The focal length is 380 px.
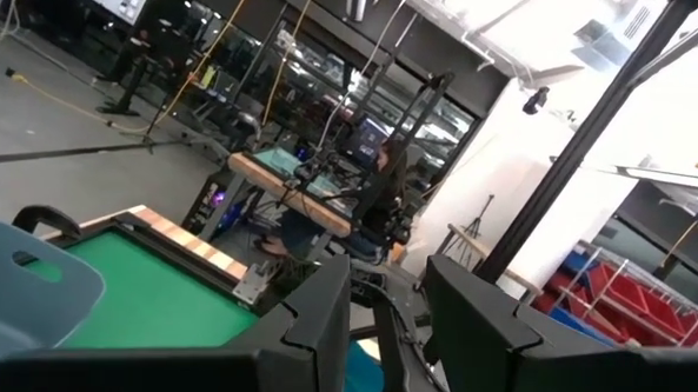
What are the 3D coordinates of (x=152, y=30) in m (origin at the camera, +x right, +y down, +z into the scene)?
(-1.887, -1.594, 3.702)

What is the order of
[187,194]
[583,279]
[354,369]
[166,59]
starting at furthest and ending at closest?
[583,279], [166,59], [187,194], [354,369]

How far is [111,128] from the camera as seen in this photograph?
11.810 feet

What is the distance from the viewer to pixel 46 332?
1.512 ft

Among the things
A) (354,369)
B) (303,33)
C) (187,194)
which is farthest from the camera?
(303,33)

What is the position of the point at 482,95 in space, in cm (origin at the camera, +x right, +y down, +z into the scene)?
(187.6, -140.5, 536.7)

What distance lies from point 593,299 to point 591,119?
4.041m

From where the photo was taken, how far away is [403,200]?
7.746ft

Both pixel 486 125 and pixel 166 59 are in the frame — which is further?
pixel 486 125

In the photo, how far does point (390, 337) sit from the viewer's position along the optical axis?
459mm

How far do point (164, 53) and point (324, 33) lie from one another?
6.659 ft

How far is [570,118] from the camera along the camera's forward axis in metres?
4.753

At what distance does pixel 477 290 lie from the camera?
0.081 meters

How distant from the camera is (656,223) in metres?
4.630

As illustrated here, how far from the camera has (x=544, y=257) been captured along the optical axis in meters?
4.217

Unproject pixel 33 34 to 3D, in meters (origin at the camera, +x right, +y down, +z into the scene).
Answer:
(-3.729, -1.906, 4.567)

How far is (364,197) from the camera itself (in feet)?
7.534

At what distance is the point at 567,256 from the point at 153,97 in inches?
212.17

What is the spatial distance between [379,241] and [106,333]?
1.856 meters

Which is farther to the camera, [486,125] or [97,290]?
[486,125]

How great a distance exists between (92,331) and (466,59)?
557.1 centimetres

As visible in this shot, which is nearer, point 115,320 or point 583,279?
point 115,320

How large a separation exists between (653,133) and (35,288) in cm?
433.7
